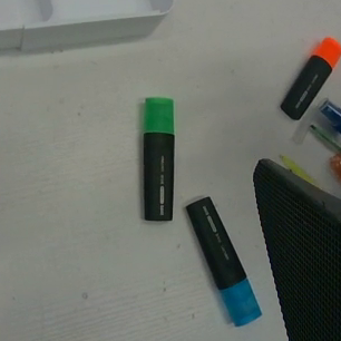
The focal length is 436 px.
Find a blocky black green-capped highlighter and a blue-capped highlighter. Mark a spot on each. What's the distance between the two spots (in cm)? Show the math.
Blocky black green-capped highlighter: at (158, 159), depth ≈ 36.3 cm
Blue-capped highlighter: at (223, 260), depth ≈ 35.7 cm
Gap in the image plane ≈ 9.8 cm
Depth gap = 36.3 − 35.7 = 0.6 cm
Distance = √(gap in the image plane² + depth gap²) = √(9.8² + 0.6²) = 9.8 cm
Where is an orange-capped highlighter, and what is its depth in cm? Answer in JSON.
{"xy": [311, 79], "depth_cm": 44.1}
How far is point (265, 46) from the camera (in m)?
0.454
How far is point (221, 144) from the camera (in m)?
0.404
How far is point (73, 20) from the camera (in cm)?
34.4
